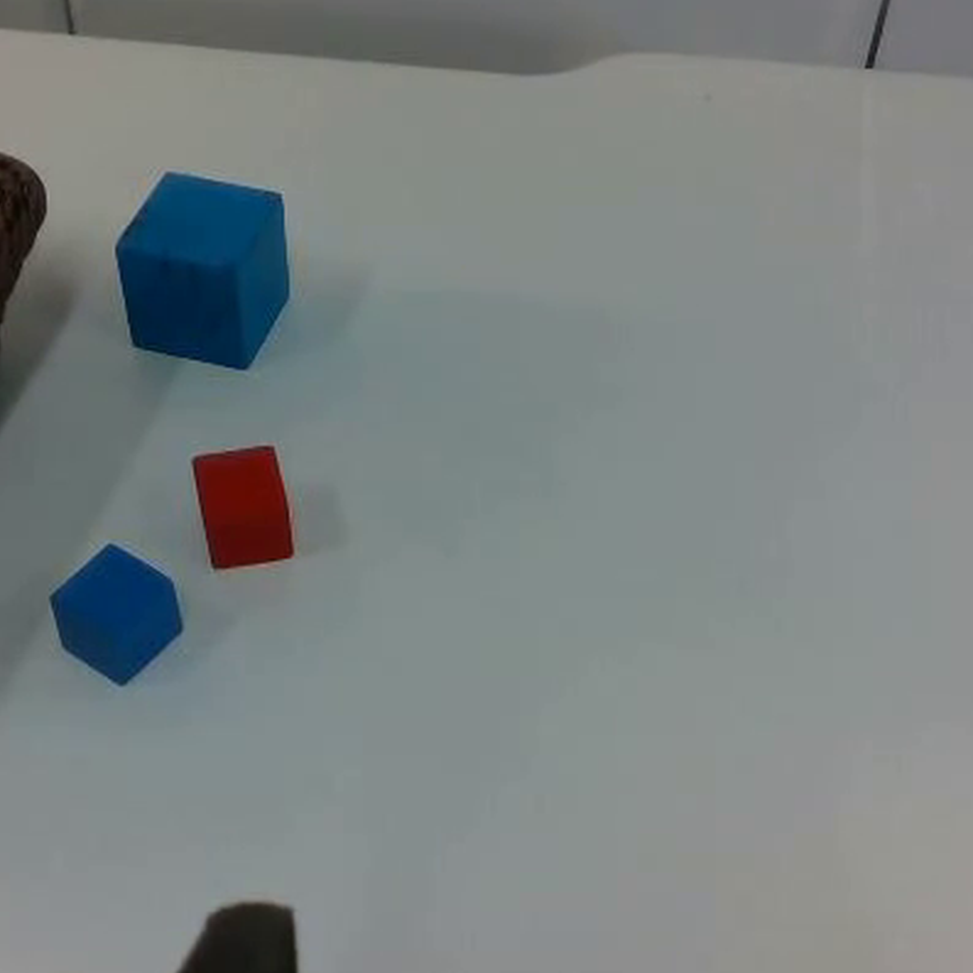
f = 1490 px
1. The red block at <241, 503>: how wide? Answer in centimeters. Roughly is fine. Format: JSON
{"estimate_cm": 3}
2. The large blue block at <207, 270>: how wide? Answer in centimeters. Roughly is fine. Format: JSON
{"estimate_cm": 7}
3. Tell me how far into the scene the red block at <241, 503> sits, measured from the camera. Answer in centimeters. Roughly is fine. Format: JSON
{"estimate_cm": 51}
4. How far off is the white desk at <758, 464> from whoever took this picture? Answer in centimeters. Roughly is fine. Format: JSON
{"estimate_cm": 55}
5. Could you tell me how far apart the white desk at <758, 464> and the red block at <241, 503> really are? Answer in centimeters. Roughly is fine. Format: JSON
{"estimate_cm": 19}
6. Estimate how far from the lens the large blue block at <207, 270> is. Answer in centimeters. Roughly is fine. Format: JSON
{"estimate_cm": 56}
